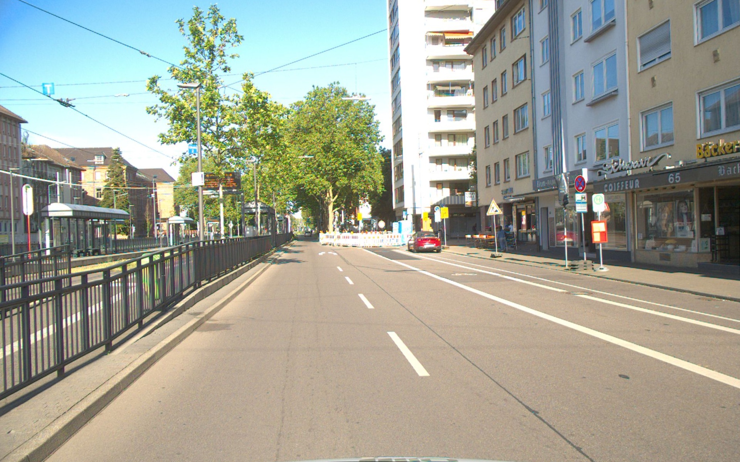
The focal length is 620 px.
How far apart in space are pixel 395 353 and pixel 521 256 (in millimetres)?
26260

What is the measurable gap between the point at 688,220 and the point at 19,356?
21.7 metres

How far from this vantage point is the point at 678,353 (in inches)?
311

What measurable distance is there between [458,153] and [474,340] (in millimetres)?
64630

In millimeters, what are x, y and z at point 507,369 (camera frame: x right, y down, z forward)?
(1474, 1528, 6999)

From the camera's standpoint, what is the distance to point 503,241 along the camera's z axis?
38.0 m

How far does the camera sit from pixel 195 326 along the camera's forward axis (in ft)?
31.7

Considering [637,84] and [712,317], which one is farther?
[637,84]

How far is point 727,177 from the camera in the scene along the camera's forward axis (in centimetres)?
1711

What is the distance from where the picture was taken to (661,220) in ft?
76.4

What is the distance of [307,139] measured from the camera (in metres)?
78.1

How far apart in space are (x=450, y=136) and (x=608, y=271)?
54266mm

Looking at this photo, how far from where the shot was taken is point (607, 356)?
7708mm

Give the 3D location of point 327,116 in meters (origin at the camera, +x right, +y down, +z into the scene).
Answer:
(-5.93, -12.96, 76.22)

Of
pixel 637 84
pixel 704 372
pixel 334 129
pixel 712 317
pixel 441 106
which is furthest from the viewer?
pixel 334 129

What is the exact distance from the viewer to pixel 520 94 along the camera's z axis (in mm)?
37583

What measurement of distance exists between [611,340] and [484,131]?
124 feet

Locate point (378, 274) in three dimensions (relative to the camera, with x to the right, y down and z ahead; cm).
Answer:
(8, 165, 2279)

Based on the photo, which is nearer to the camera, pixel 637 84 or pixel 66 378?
pixel 66 378

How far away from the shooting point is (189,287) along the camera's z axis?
1245 centimetres

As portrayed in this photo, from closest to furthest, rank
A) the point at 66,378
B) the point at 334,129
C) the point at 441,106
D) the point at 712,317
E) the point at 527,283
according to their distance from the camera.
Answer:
the point at 66,378
the point at 712,317
the point at 527,283
the point at 441,106
the point at 334,129

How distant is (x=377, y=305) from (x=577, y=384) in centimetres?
719

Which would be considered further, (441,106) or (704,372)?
(441,106)
